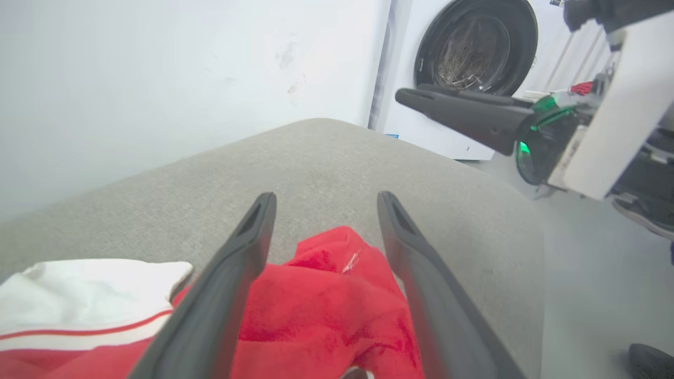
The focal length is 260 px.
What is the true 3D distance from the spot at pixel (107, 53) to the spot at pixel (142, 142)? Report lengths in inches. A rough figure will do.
roughly 7 in

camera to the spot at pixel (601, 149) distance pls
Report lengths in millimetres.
roughly 109 mm

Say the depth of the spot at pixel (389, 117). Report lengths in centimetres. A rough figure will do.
roughly 122 cm

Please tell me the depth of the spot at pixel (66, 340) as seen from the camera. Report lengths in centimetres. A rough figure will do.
roughly 16 cm

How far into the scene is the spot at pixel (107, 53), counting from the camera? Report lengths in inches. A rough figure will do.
roughly 16 in

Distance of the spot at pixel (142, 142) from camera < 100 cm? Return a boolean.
true

